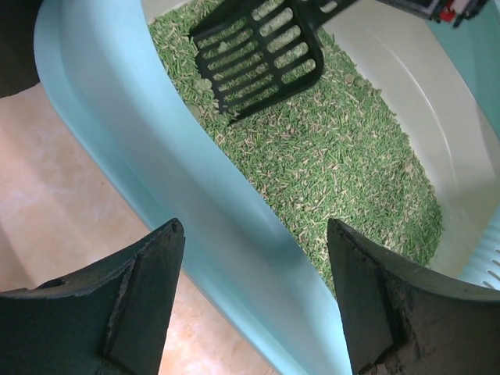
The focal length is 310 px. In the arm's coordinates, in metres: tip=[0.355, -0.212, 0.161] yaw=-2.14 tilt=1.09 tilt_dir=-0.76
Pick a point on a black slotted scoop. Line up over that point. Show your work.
Black slotted scoop: at (259, 56)
Where the gripper would land: (256, 227)
Offset right in the image ~ 0.038 m
Offset up in the image ~ 0.162 m
Image right, in the arm's axes = (cos(yaw), sin(yaw)) = (cos(-2.14), sin(-2.14)) = (-0.539, -0.842)
Image up, in the arm's axes = (-sin(yaw), cos(yaw)) = (0.842, -0.539)
Move = offset right * image right + offset up * image up = 0.038 * (-0.539, -0.842) + 0.162 * (0.842, -0.539) = (0.116, -0.119) m
New position = tip + move = (0.355, -0.212) + (0.116, -0.119) = (0.471, -0.331) m
Length of the move = sqrt(0.116**2 + (-0.119)**2) = 0.166 m
Already lined up (within 0.02 m)? 0.166 >= 0.02, so no
